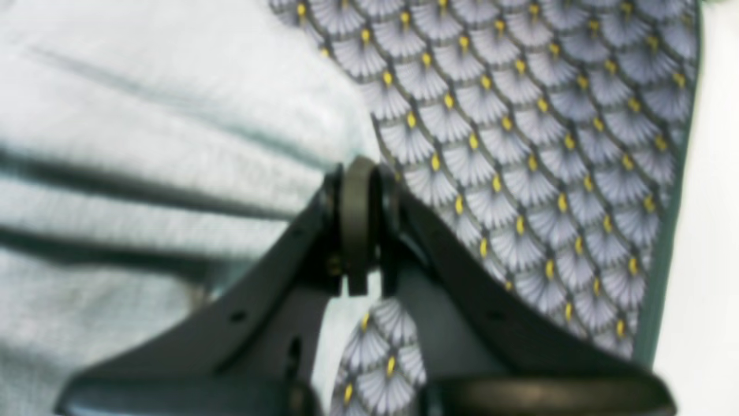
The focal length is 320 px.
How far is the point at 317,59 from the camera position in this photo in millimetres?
180

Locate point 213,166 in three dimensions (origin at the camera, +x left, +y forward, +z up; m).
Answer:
(0.077, 0.155, 0.021)

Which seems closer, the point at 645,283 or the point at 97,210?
the point at 97,210

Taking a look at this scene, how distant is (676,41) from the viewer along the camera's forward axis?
21.7 cm

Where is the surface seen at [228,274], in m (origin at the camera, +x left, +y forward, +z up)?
(0.070, 0.157, -0.033)

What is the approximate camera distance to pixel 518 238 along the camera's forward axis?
19.1 centimetres

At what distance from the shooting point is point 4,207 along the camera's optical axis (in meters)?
0.14

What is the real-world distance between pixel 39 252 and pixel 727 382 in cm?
41.1

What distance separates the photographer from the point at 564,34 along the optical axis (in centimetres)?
20.3

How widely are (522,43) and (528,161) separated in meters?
0.07

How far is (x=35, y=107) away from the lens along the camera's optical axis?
0.471 feet

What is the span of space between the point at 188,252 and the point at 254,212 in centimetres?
3.7

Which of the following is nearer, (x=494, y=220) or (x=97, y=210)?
(x=97, y=210)

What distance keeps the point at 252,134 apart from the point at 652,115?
254 millimetres

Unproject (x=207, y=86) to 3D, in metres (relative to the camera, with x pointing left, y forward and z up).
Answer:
(0.081, 0.157, 0.060)

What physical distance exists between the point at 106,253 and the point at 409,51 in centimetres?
19.2

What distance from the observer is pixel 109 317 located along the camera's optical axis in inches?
5.85

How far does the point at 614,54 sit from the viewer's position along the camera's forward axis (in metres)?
0.21

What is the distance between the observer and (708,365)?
0.21 m
